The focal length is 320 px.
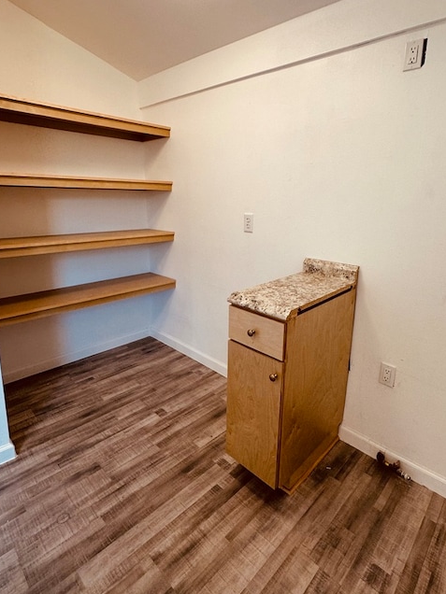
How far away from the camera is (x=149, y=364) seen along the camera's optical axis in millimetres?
2615

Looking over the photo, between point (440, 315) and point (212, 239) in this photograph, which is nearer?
point (440, 315)

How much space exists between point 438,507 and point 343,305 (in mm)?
934

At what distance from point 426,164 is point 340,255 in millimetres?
547

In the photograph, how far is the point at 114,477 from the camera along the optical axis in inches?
64.5

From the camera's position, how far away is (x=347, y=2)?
127 cm

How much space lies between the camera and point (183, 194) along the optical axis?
2.41 m

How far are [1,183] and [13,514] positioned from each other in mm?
1553

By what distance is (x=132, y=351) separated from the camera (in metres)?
2.83

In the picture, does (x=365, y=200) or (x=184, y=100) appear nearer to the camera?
(x=365, y=200)

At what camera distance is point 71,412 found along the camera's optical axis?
6.86ft

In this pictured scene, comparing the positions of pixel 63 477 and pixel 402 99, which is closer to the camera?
pixel 402 99

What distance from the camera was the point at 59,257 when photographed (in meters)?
2.42

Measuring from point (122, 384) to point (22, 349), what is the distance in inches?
29.5

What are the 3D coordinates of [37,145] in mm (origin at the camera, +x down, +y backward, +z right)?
(-1038, -2157, -1246)

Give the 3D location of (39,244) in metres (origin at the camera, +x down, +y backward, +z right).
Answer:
(-0.33, -1.97, -1.09)

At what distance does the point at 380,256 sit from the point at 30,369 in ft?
7.99

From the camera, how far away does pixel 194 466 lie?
168 centimetres

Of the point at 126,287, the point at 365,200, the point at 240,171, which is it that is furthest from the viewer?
the point at 126,287

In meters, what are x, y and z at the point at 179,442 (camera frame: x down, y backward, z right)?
(0.76, -1.84, -0.23)

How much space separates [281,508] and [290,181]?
61.2 inches

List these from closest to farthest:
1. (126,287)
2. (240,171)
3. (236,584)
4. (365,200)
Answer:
(236,584) → (365,200) → (240,171) → (126,287)

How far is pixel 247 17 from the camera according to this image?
153cm
